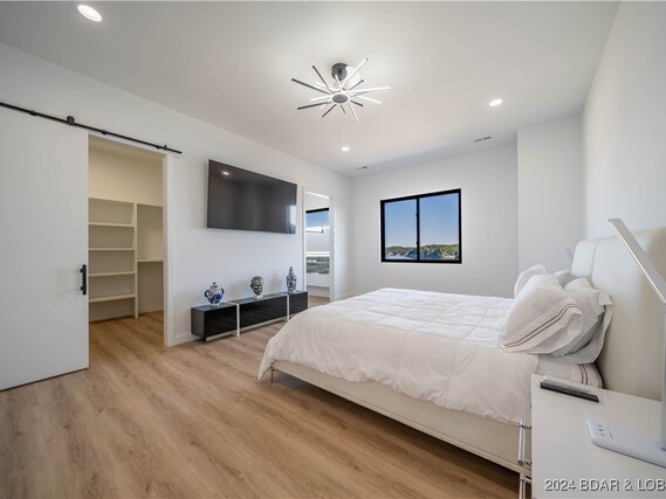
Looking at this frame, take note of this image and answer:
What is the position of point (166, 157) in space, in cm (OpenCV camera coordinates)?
(-202, -112, 324)

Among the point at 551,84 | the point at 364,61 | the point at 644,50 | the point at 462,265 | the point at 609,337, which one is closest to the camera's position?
the point at 609,337

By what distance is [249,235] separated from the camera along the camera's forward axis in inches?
165

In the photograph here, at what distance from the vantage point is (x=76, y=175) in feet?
8.44

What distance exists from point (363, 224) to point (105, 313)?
16.6ft

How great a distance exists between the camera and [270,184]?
4316 millimetres

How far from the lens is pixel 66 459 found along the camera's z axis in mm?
1514

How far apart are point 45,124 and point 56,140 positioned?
0.15 metres

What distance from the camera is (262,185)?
4200 millimetres

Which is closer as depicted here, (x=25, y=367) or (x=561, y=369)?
(x=561, y=369)

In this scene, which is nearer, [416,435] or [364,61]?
[416,435]

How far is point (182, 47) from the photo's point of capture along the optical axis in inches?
88.4

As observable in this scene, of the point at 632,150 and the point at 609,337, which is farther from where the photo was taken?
the point at 632,150

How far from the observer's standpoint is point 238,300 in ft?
12.8

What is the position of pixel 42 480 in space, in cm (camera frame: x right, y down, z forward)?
(-150, 120, 138)

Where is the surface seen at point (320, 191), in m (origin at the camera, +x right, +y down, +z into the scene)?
(-0.26, -1.20, 5.42)

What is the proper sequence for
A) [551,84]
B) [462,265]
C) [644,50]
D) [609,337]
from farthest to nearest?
[462,265] → [551,84] → [644,50] → [609,337]

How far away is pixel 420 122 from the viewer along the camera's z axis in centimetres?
349

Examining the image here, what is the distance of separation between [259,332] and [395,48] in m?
3.66

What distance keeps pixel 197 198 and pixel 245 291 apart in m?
1.52

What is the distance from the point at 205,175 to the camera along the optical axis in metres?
3.61

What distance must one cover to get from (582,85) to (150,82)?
14.7 ft

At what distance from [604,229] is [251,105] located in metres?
3.79
